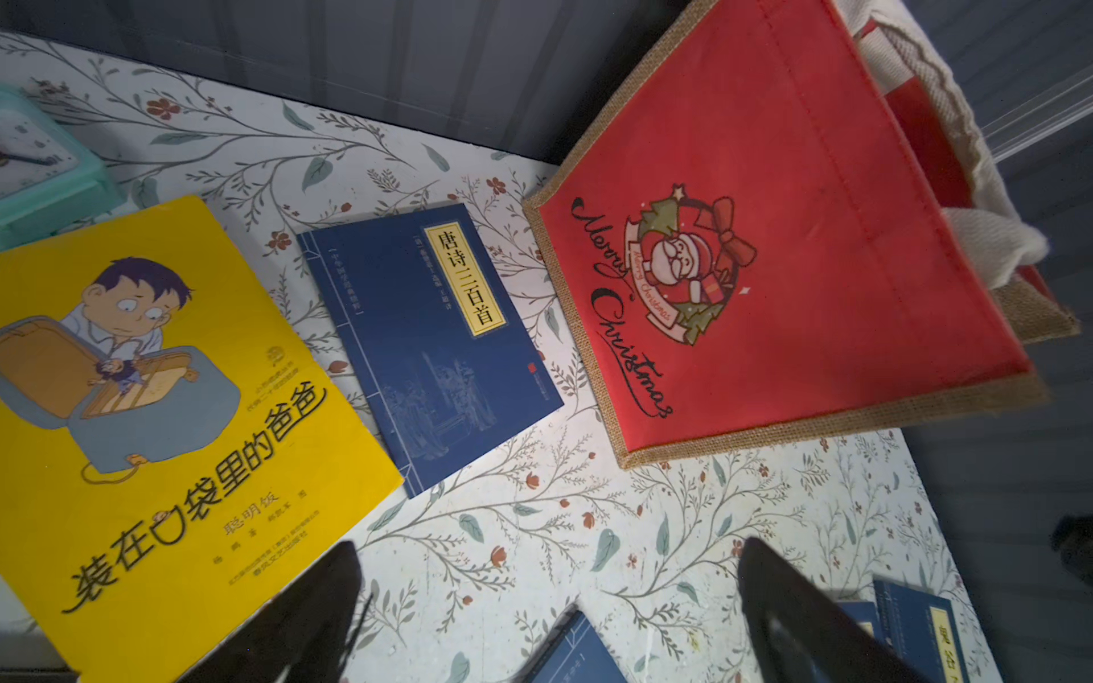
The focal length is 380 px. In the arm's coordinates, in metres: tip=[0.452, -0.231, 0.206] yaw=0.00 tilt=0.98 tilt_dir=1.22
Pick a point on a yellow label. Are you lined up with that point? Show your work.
Yellow label: pixel (457, 259)
Spot straight below the gripper: (414, 539)
Error right in the image ≈ 0.006 m
Error up in the image ≈ 0.193 m
Image right, in the arm's axes = (cos(yaw), sin(yaw)) = (cos(0.00), sin(0.00)) = (1.000, 0.000)
Image up, in the arm's axes = (-sin(yaw), cos(yaw)) = (0.000, 1.000)
Move = error right × image right + error up × image up = 0.006 × (1.000, 0.000) + 0.193 × (0.000, 1.000) = (0.006, 0.193) m
Goal = tip + move = (0.452, -0.231) + (0.006, 0.193) = (0.458, -0.038) m
Length of the move = √(0.006² + 0.193²) = 0.193 m
Lined up (within 0.02 m)? 0.193 ≥ 0.02, so no
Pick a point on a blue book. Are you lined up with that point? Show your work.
Blue book: pixel (450, 368)
Spot straight below the gripper: (414, 539)
Error right in the image ≈ 0.009 m
Error up in the image ≈ 0.106 m
Image right, in the arm's axes = (cos(yaw), sin(yaw)) = (cos(0.00), sin(0.00)) = (1.000, 0.000)
Image up, in the arm's axes = (-sin(yaw), cos(yaw)) = (0.000, 1.000)
Move = error right × image right + error up × image up = 0.009 × (1.000, 0.000) + 0.106 × (0.000, 1.000) = (0.009, 0.106) m
Goal = tip + move = (0.452, -0.231) + (0.009, 0.106) = (0.461, -0.125) m
Length of the move = √(0.009² + 0.106²) = 0.106 m
Lined up (within 0.02 m)? 0.106 ≥ 0.02, so no
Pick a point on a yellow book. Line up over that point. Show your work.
Yellow book: pixel (191, 461)
Spot straight below the gripper: (414, 539)
Error right in the image ≈ -0.120 m
Error up in the image ≈ 0.036 m
Image right, in the arm's axes = (cos(yaw), sin(yaw)) = (cos(0.00), sin(0.00)) = (1.000, 0.000)
Image up, in the arm's axes = (-sin(yaw), cos(yaw)) = (0.000, 1.000)
Move = error right × image right + error up × image up = -0.120 × (1.000, 0.000) + 0.036 × (0.000, 1.000) = (-0.120, 0.036) m
Goal = tip + move = (0.452, -0.231) + (-0.120, 0.036) = (0.332, -0.195) m
Length of the move = √((-0.120)² + 0.036²) = 0.125 m
Lined up before moving (within 0.02 m)? 0.125 ≥ 0.02, so no
